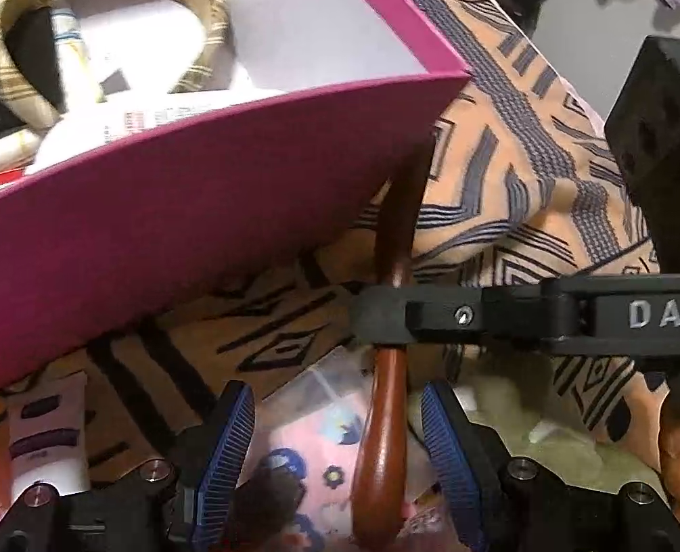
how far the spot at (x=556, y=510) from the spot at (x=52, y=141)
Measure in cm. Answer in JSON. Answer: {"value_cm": 18.6}
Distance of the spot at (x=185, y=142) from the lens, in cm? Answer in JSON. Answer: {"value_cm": 6.5}
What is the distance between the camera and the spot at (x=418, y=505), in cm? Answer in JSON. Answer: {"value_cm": 12.5}
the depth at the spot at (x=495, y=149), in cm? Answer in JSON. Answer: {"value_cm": 23.6}
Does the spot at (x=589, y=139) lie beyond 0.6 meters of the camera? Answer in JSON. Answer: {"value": false}
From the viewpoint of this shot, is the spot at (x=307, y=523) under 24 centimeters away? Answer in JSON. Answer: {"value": true}
